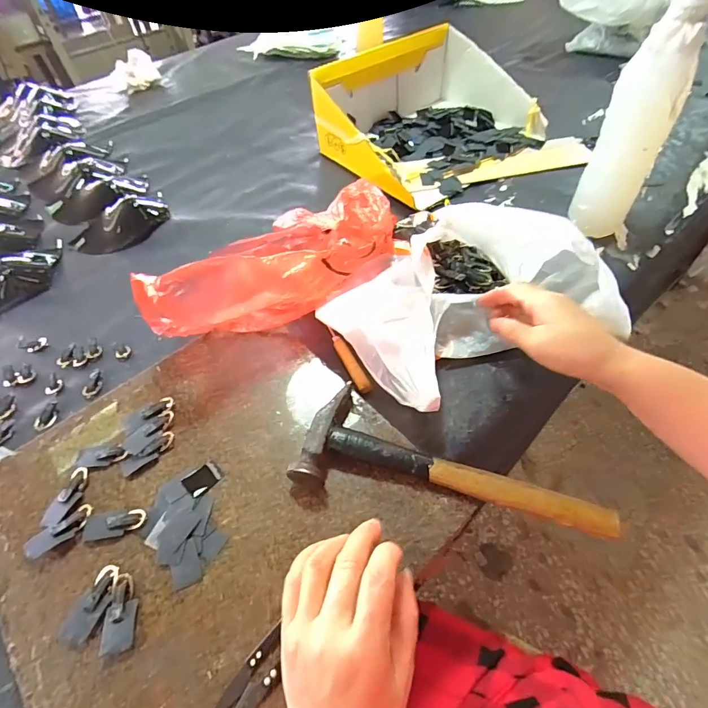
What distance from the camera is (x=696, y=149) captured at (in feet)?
2.054

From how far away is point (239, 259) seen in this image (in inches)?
13.16

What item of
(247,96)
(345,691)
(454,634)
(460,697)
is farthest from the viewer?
(247,96)

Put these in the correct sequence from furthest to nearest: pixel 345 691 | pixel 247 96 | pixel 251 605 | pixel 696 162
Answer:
pixel 247 96, pixel 696 162, pixel 251 605, pixel 345 691

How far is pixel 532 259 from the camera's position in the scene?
0.393 metres

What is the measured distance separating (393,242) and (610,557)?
987 mm

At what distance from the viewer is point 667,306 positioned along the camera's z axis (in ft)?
5.049

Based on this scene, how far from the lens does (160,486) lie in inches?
12.62

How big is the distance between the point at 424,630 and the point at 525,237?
0.379 metres

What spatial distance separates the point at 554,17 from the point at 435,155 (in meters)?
0.801

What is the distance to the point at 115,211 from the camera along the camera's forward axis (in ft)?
1.813

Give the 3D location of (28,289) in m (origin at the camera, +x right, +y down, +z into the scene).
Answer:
(-0.406, -0.081, 0.503)

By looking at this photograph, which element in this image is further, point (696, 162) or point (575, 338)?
point (696, 162)

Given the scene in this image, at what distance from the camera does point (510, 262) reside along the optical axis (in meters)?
0.403

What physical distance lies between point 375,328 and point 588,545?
982 millimetres

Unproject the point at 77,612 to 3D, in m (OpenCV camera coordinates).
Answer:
(-0.185, 0.173, 0.270)

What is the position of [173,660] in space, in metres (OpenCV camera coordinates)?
(-0.115, 0.195, 0.256)

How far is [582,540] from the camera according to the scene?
987mm

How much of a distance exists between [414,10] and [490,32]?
262mm

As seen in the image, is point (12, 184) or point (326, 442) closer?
point (326, 442)

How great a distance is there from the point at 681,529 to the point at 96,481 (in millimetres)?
1289

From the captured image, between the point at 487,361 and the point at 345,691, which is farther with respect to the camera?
the point at 487,361

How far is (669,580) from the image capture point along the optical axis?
36.58 inches
